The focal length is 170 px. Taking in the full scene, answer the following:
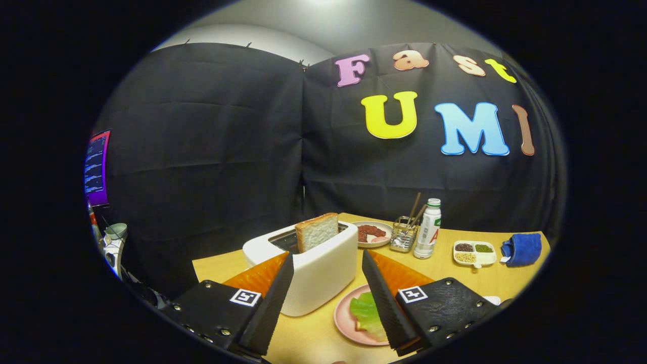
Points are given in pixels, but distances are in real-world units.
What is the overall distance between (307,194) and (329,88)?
0.936m

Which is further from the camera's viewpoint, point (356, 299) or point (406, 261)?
point (406, 261)

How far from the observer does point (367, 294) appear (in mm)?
260

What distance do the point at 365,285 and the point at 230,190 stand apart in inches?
33.60

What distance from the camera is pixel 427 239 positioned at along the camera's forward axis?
1.242 feet

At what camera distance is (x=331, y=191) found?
104.5 cm

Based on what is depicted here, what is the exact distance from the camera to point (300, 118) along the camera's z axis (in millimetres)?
1148

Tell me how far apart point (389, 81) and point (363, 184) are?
29.51 inches

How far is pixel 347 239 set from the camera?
0.919 feet

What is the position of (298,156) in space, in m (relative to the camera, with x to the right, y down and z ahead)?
(-0.223, -0.266, 1.160)

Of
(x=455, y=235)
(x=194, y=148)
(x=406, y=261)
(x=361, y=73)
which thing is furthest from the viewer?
(x=361, y=73)

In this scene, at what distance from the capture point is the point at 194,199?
654 mm

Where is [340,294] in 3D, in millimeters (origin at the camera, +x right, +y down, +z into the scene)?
(26, 268, 292)

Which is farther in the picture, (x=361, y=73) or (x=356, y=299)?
(x=361, y=73)

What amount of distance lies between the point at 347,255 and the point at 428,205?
26.6 cm

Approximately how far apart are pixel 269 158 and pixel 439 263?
1.057m

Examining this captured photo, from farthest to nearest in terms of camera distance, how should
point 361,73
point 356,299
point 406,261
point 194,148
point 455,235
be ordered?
point 361,73 > point 194,148 > point 455,235 > point 406,261 > point 356,299

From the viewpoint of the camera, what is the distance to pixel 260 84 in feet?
2.787

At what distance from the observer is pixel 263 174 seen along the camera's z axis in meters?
0.970

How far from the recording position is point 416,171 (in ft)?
2.354

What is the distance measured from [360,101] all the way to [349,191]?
2.121ft

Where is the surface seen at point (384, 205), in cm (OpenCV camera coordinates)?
(29.0, 9.8, 83.0)

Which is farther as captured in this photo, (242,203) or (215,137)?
(242,203)
